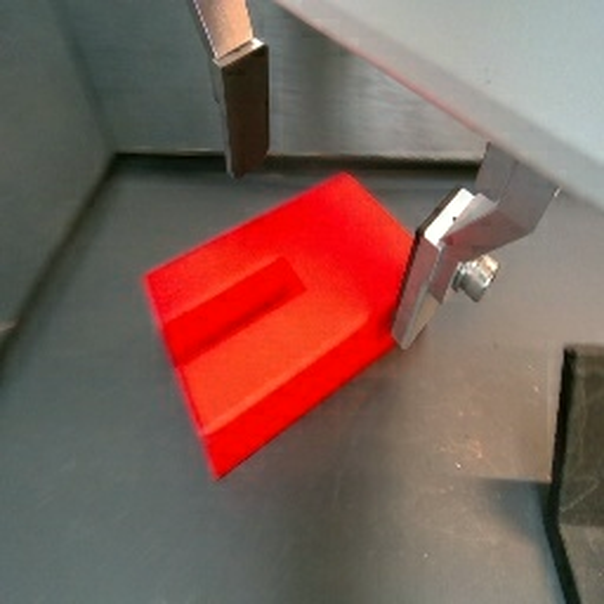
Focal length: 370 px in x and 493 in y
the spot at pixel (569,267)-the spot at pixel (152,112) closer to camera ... the spot at pixel (569,267)
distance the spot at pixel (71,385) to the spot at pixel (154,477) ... 2.0 in
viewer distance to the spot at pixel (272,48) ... 8.4 in
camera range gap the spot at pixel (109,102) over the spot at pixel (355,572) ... 4.4 in
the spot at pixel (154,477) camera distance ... 5.0 in
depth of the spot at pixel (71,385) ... 5.8 in
